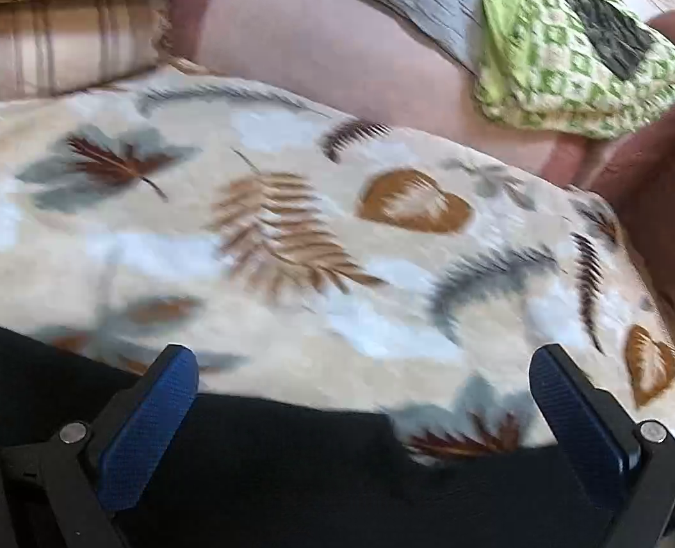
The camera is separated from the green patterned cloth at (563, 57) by 0.440 meters.
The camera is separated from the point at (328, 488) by 0.182 meters.
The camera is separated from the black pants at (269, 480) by 0.176 meters.
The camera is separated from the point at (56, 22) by 0.259 meters.
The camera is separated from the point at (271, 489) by 0.173 meters.
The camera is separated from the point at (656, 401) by 0.331 meters.
